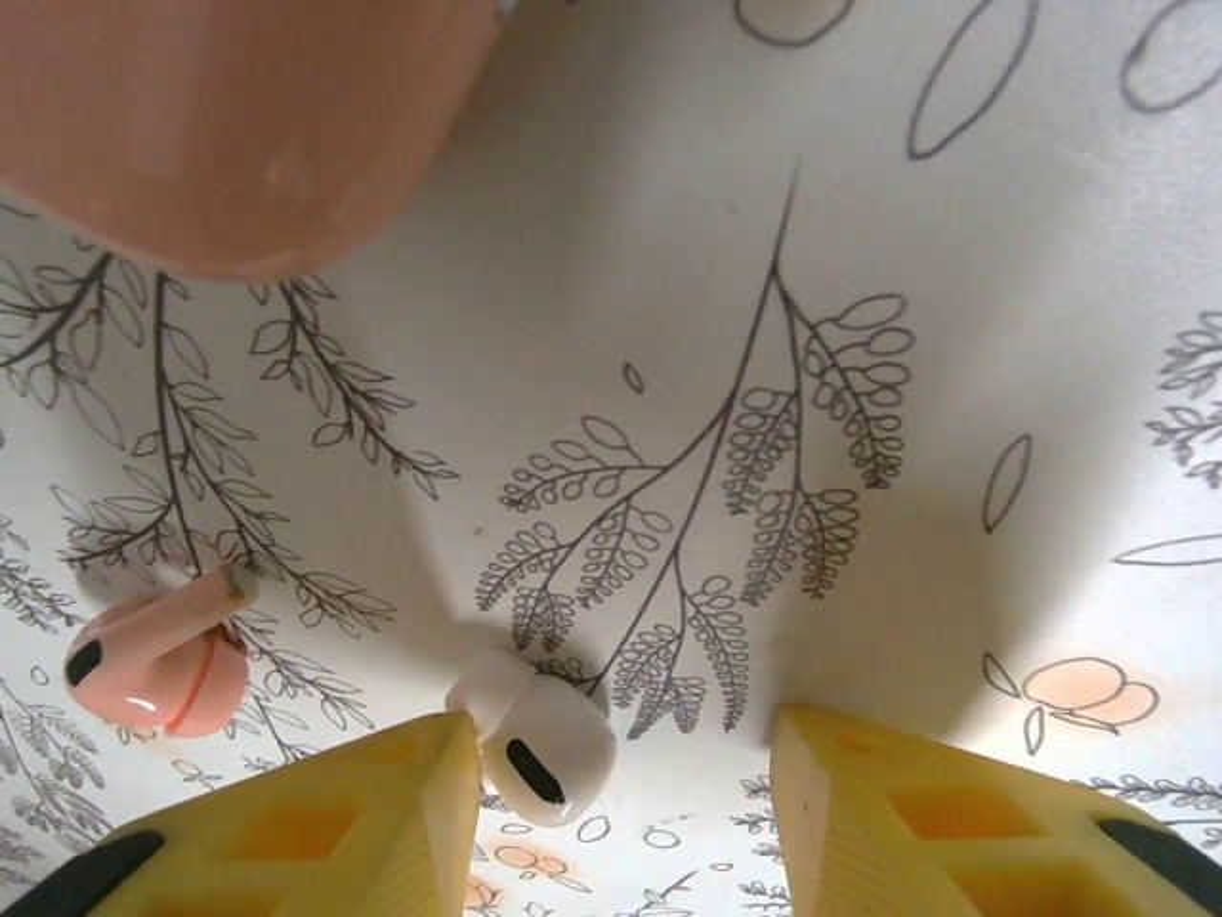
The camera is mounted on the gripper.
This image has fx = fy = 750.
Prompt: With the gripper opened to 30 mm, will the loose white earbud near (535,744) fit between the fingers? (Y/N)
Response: Y

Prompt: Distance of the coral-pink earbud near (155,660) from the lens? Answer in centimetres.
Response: Around 9.2 cm

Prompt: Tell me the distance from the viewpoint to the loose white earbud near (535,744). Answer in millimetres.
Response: Around 87 mm

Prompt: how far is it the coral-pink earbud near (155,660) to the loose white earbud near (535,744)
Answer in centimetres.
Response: Around 4.9 cm

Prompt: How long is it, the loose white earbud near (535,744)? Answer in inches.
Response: Around 0.9 in

